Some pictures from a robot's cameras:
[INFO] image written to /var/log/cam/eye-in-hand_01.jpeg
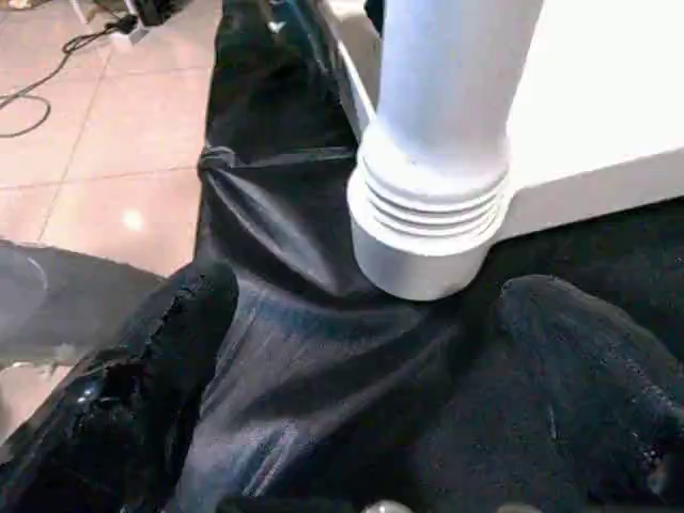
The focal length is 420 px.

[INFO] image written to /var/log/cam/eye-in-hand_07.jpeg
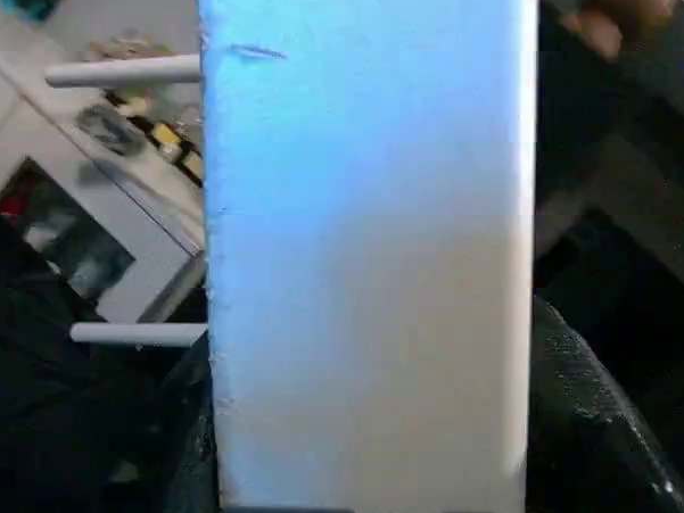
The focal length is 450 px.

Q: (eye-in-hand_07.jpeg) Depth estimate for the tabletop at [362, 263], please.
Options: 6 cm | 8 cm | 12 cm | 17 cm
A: 6 cm
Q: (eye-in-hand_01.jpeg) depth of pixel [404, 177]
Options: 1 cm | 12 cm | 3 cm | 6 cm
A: 12 cm
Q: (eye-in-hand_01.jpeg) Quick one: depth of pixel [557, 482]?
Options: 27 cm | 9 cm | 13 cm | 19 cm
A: 13 cm
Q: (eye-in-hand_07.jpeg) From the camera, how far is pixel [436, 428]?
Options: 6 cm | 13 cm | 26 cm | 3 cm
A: 6 cm
